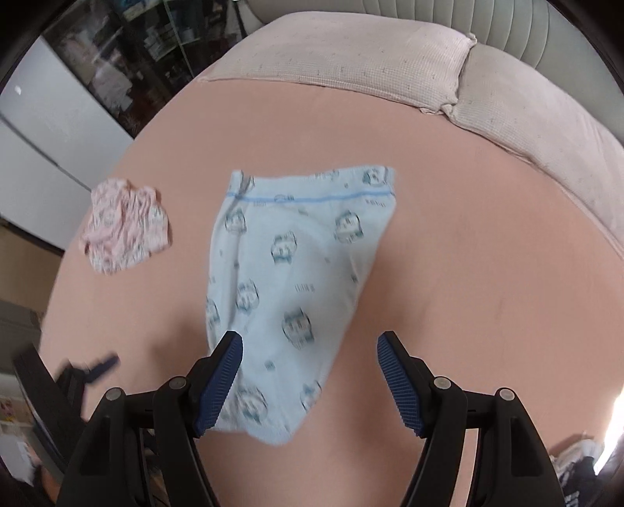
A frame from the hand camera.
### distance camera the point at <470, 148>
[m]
The depth is 0.350 m.

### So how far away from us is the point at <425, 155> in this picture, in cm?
It's 37.3 cm away.

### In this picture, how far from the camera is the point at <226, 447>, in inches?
It's about 11.9 in away.

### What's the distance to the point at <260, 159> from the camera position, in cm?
43.9 cm or so.

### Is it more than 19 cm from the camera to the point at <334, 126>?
Yes.

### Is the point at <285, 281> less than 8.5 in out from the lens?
No.

